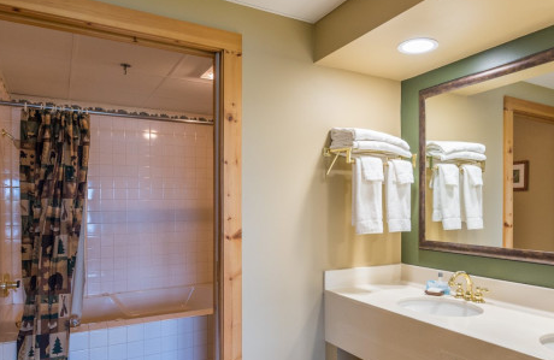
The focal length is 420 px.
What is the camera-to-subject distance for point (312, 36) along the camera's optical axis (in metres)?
2.24

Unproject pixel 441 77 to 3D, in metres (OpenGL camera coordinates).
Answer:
(0.89, 0.55, -2.22)

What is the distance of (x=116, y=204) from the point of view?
12.6 ft

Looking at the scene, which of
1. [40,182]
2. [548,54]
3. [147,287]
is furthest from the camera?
[147,287]

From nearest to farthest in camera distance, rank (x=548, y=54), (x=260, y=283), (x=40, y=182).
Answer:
(x=548, y=54) < (x=260, y=283) < (x=40, y=182)

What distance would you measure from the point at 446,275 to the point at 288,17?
61.2 inches

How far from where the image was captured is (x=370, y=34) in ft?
6.08

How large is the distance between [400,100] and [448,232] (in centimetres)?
85

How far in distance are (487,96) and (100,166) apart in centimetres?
315

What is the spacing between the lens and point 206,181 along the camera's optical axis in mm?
4192

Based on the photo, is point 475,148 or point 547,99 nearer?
point 547,99

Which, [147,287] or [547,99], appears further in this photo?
[147,287]

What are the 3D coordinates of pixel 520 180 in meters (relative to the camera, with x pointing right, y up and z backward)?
(1.12, 0.00, -1.81)

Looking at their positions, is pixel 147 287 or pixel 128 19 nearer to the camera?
pixel 128 19

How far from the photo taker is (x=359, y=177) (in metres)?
2.09

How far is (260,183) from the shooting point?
2067mm

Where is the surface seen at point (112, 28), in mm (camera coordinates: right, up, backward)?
(-652, 605, -1845)

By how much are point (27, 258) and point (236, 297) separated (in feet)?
5.63

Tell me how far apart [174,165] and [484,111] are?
2.88 meters

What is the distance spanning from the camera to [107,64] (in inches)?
114

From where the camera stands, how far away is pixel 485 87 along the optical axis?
1982 mm

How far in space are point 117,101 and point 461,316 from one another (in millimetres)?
3255

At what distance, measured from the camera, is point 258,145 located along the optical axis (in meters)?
2.07
